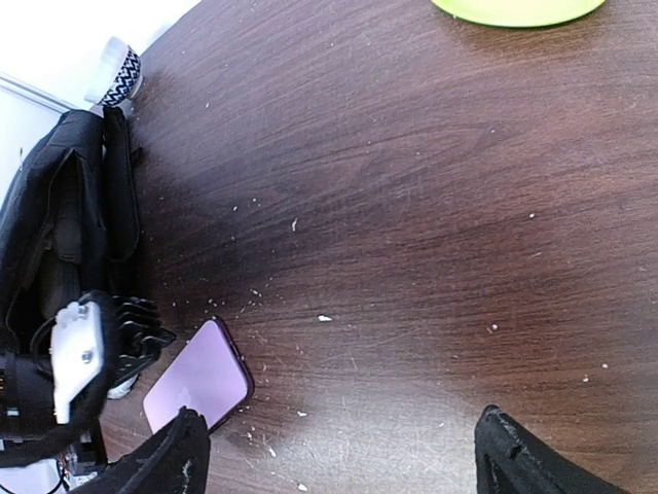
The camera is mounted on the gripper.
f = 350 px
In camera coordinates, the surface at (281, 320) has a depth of 22.8 cm.
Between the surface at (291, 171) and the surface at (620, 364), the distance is 24.2 cm.
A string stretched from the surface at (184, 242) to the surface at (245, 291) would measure 9.9 cm.
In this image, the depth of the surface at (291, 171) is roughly 25.4 cm.
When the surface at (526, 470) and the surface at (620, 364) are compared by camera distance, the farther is the surface at (620, 364).
